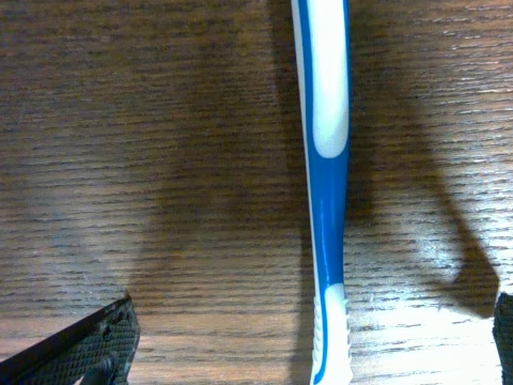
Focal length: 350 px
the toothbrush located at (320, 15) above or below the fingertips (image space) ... above
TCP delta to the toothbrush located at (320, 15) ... 0.3 cm right; 7.4 cm up; 0.2 cm back
